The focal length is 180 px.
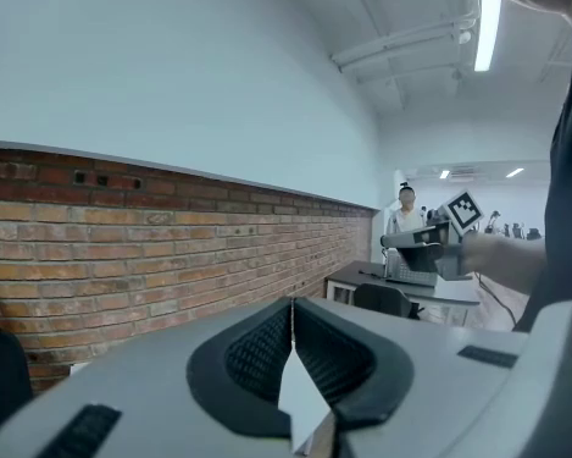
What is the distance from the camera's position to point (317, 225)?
1.484 m

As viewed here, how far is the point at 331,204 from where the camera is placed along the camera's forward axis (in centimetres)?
164.2

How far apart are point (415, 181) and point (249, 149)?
201.33 inches

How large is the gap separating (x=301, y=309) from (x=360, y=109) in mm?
2517

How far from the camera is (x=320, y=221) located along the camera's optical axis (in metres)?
1.509

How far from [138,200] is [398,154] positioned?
324.5cm

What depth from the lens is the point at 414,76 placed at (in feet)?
5.799

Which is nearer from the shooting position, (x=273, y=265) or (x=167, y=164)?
(x=167, y=164)

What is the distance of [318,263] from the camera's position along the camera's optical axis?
1.537 meters

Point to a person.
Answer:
(404, 209)

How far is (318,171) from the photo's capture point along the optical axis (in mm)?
1180

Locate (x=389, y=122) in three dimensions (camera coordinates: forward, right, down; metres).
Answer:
(2.550, 1.754, -1.751)

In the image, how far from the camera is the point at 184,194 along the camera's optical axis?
672 mm

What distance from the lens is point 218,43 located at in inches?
20.57

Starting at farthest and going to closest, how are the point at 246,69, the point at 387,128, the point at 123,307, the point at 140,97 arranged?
the point at 387,128 → the point at 246,69 → the point at 123,307 → the point at 140,97

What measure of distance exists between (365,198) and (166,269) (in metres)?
2.040

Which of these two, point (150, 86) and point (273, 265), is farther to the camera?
point (273, 265)

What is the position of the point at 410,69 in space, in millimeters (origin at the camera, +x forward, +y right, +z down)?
(1502, 1537, -1910)
